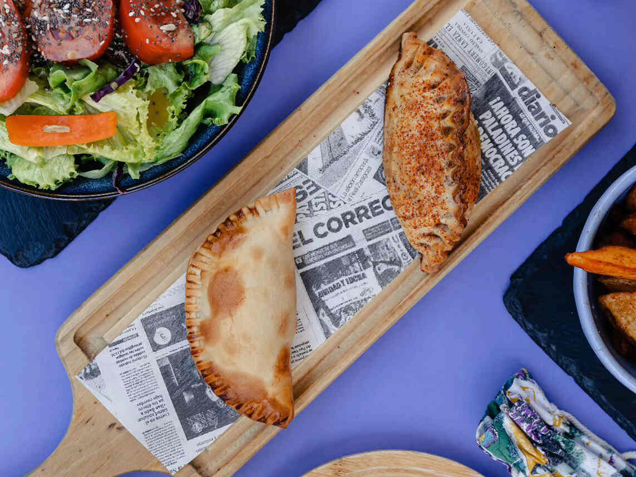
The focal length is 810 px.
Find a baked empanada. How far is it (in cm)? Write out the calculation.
Location: (429, 150)
Endpoints: (422, 42), (438, 268)
Size in the image = √((438 - 422)² + (268 - 42)²) = 227 px
Physical size ≈ 15.1 cm
Depth = focal length × physical size / size in the image = 810 × 15.1 / 227 = 53.9 cm
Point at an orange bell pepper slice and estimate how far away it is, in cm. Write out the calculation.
Location: (61, 129)
Endpoints: (8, 132), (117, 126)
Size in the image = √((117 - 8)² + (132 - 126)²) = 109 px
Physical size ≈ 6.6 cm
Depth = focal length × physical size / size in the image = 810 × 6.6 / 109 = 49.0 cm
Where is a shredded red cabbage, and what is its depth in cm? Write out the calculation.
Location: (117, 81)
Endpoints: (92, 100), (139, 63)
Size in the image = √((139 - 92)² + (100 - 63)²) = 60 px
Physical size ≈ 3.7 cm
Depth = focal length × physical size / size in the image = 810 × 3.7 / 60 = 50.0 cm
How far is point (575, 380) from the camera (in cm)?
61.8
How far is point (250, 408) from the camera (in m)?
0.568
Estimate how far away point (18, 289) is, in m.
0.607
